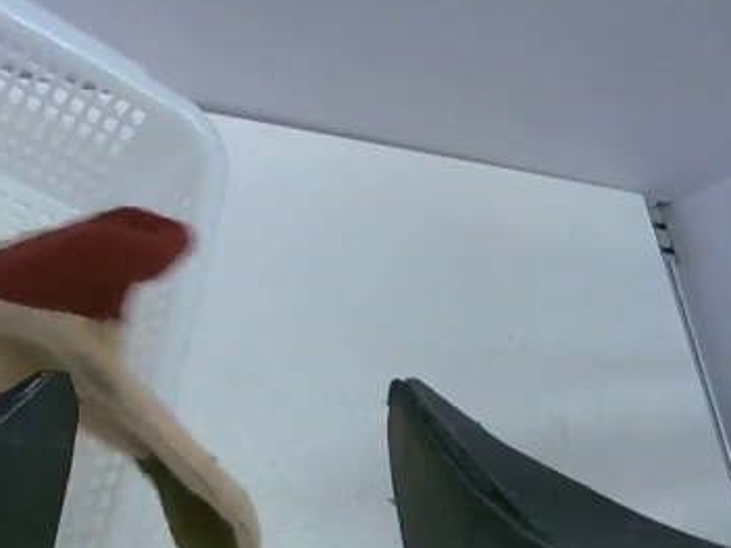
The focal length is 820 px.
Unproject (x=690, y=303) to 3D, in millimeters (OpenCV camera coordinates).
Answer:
(358, 33, 964)

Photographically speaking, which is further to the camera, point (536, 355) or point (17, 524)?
point (536, 355)

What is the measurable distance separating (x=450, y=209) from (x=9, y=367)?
555 millimetres

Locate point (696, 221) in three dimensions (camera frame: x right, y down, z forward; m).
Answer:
(0.365, -0.057, 0.968)

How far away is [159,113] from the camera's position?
0.445 metres

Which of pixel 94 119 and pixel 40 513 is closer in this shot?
pixel 40 513

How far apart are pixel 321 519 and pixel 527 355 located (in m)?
0.268

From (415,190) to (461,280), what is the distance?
85 mm

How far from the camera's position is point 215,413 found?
1.679 ft

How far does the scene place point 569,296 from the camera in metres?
0.791

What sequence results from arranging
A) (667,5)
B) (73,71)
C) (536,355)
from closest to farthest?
(73,71) < (667,5) < (536,355)

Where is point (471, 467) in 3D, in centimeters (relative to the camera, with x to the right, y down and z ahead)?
(1.2, 2.3, 10.0)

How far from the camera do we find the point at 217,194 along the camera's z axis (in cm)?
44.5

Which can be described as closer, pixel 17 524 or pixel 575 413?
pixel 17 524

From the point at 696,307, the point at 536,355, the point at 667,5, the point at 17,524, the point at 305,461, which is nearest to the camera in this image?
the point at 17,524

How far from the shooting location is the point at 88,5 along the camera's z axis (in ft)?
1.538

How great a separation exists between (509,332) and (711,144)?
1.011ft

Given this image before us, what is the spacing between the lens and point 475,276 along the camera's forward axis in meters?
0.718

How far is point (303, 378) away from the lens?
0.565 meters

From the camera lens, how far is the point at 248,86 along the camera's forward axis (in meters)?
0.586

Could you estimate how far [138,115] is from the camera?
1.465ft

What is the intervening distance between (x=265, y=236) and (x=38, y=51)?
217 millimetres

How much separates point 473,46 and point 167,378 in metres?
0.347
